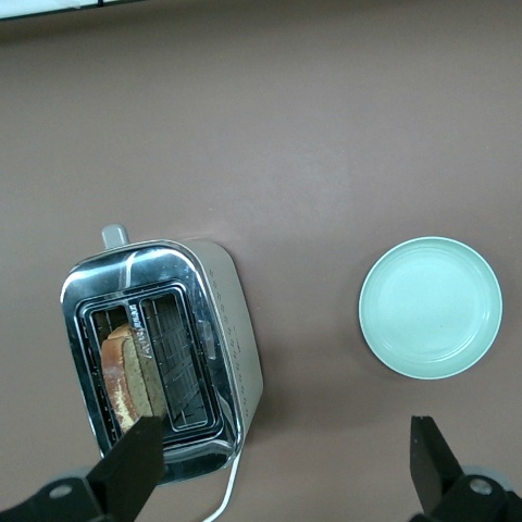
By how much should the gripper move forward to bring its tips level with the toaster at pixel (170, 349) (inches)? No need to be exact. 12 inches.
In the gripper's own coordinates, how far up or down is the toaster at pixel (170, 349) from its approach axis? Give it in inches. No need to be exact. 2 inches down.
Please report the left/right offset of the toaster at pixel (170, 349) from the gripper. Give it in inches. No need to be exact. 6 inches left.
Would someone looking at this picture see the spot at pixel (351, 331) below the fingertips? No.
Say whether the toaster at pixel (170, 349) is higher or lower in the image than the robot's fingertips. Higher.
